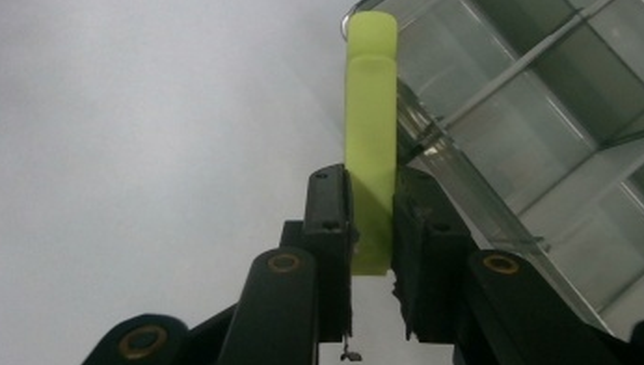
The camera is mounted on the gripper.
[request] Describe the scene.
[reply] A black two-fingered gripper holds a long yellow-green object between its jaws above a plain pale surface. At the upper right is a clear, see-through container-like structure with dividers.
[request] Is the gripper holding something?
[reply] Yes, it is.
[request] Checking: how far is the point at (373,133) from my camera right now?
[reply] About 0.085 metres from the camera.
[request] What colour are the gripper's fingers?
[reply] Black
